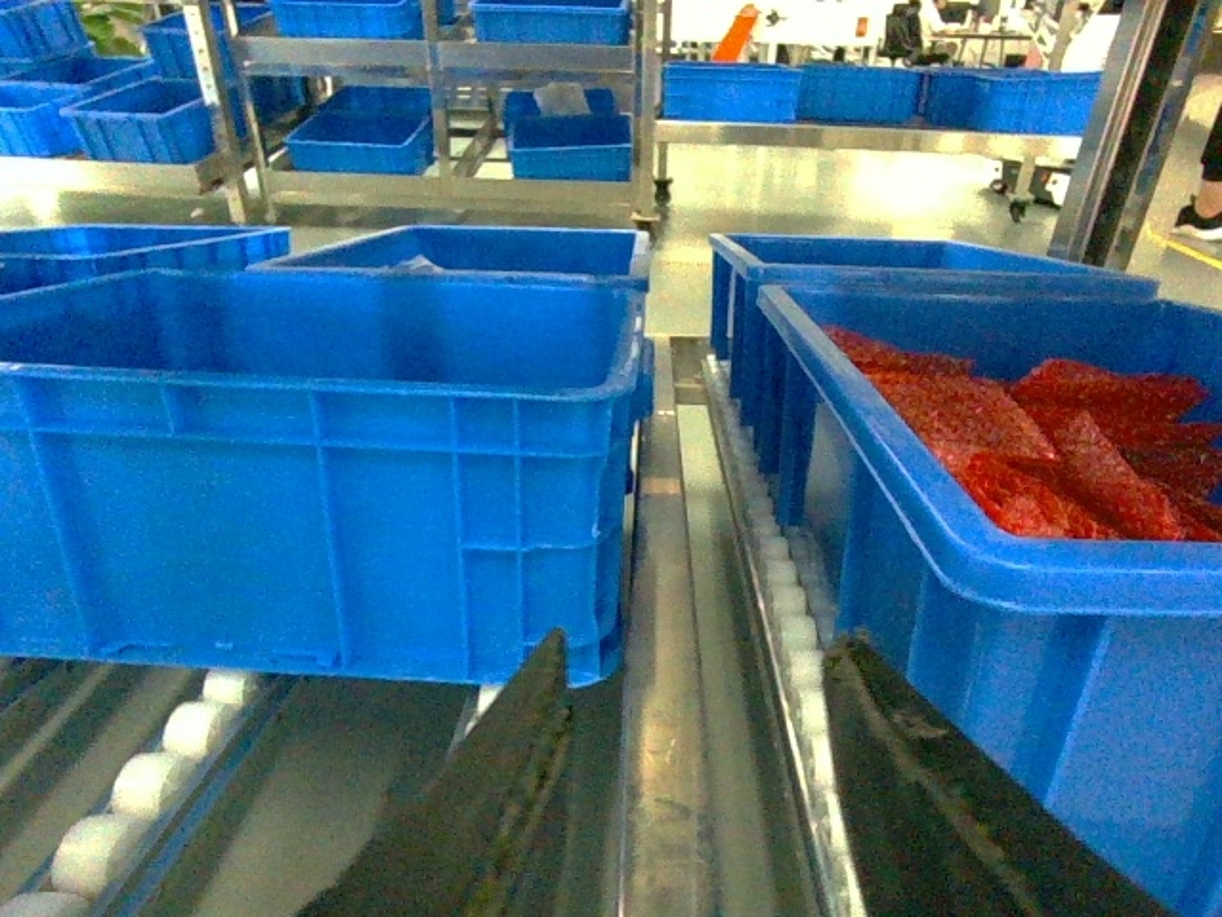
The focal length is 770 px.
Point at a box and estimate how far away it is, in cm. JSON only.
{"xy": [1072, 654], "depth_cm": 22.2}
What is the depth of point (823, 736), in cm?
39.0
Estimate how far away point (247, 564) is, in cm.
36.8
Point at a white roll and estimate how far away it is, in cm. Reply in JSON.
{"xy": [100, 845], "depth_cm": 31.8}
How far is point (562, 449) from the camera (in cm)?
33.3
